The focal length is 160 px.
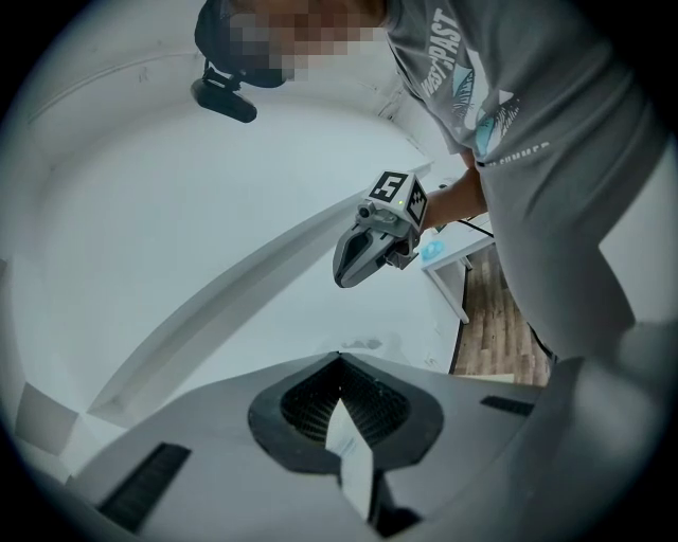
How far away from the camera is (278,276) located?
67.5cm

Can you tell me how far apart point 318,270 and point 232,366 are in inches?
21.67

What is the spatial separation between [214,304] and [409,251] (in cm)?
66.8

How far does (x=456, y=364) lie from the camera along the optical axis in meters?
1.00

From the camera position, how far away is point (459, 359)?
102.1 cm

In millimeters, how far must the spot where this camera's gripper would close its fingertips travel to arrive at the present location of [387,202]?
193

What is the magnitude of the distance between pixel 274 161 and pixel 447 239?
1379 mm

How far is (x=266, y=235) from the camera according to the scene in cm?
55.2

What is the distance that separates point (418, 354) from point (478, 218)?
43.25 inches

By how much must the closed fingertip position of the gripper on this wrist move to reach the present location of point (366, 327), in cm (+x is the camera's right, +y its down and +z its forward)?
(12.4, 23.6, 66.9)

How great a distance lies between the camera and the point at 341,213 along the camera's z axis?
1.01m

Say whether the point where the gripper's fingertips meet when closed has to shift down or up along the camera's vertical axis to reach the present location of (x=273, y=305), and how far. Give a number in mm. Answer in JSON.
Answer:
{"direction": "down", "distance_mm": 90}

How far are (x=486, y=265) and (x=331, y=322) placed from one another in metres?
2.02

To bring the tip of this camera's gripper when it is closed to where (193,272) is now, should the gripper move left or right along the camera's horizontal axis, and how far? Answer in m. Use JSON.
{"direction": "left", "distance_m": 0.459}

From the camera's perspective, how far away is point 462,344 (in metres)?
1.10

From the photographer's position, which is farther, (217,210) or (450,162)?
(450,162)

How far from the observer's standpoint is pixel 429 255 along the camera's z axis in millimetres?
1216

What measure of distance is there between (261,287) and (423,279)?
112.0 cm

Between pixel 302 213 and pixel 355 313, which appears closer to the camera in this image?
pixel 302 213

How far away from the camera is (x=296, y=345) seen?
0.60 metres

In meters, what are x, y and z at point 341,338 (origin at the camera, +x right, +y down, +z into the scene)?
(0.008, 0.310, 0.700)

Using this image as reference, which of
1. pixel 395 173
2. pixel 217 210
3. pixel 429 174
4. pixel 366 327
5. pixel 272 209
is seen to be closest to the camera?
pixel 395 173

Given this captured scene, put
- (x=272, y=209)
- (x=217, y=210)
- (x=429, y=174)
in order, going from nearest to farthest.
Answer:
(x=217, y=210)
(x=272, y=209)
(x=429, y=174)

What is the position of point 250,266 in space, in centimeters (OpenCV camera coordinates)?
(-35.8, -1.8, 59.2)

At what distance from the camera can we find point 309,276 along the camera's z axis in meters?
0.75

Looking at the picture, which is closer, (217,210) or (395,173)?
(395,173)

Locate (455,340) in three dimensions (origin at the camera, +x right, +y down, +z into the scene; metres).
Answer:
(0.971, 0.589, 1.118)
